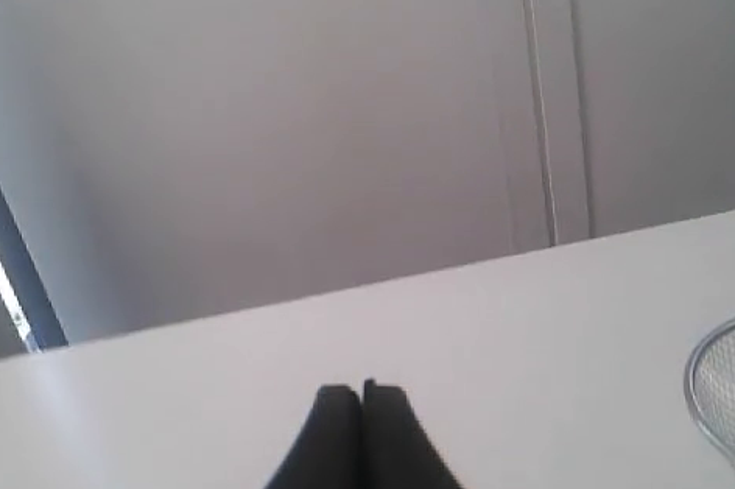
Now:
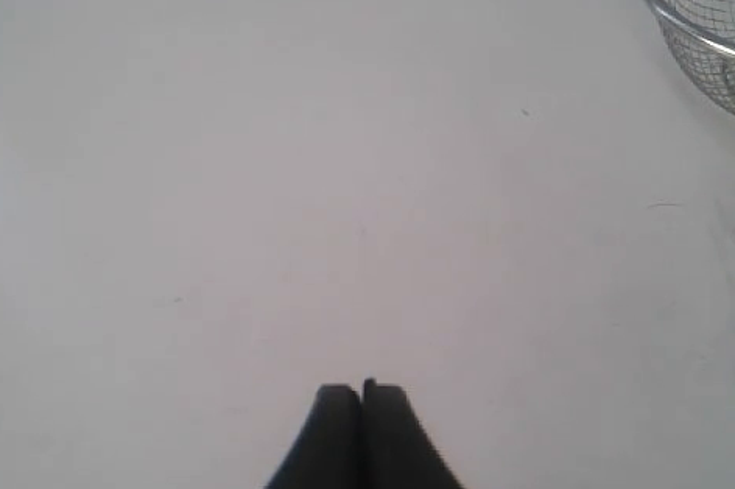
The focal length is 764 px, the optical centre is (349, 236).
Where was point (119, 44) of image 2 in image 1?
[248, 425]
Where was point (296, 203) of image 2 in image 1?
out of view
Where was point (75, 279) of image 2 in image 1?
out of view
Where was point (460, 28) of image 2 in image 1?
[536, 406]
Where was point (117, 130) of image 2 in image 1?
out of view
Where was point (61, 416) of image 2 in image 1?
out of view
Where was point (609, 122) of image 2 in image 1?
out of view
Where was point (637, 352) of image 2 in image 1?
out of view
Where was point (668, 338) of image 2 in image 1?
out of view
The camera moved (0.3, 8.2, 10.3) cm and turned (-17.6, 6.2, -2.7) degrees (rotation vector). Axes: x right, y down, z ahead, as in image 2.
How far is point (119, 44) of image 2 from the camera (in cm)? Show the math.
Same point in image 1: (248, 425)
Lens distortion: small
With the camera's turn undone = (248, 425) rotated by (17.6, -6.2, 2.7) degrees = (162, 181)
Parallax in y = 181 - 44 = 137 px
Pixels from centre = 181 - 236 = -55 px
Depth = (focal length * move down - pixels from centre * move ahead) / parallax = (764 * 8.2 - (-55) * 10.3) / 137 = (6264.8 - (-566.5)) / 137 = 6831.3 / 137 = 49.9 cm
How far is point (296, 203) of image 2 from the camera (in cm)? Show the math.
Same point in image 1: out of view, so can't triangulate
Depth by eye ≈ 36.3 cm
